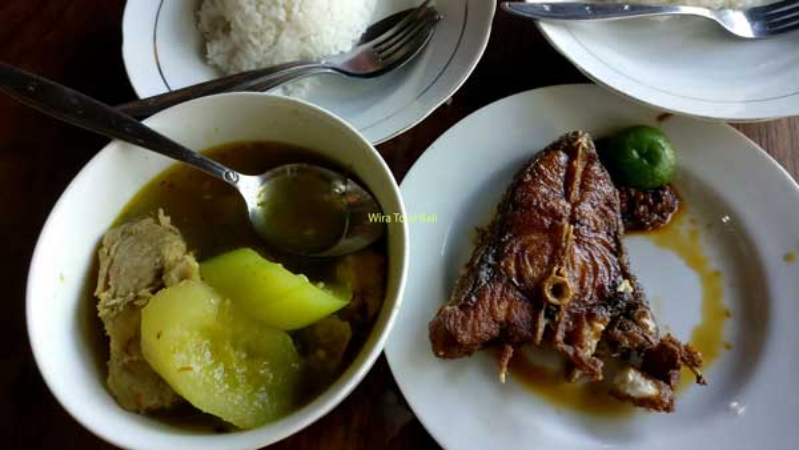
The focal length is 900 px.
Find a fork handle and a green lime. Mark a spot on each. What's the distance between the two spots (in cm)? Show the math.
Fork handle: at (223, 85), depth ≈ 46.1 cm
Green lime: at (641, 157), depth ≈ 46.5 cm
Difference in the image plane ≈ 21.9 cm
Depth difference = 46.5 - 46.1 = 0.4 cm
Distance = √(difference in the image plane² + depth difference²) = √(21.9² + 0.4²) = 21.9 cm
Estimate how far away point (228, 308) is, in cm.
36.8
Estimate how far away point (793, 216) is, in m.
0.456
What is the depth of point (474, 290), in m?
0.431
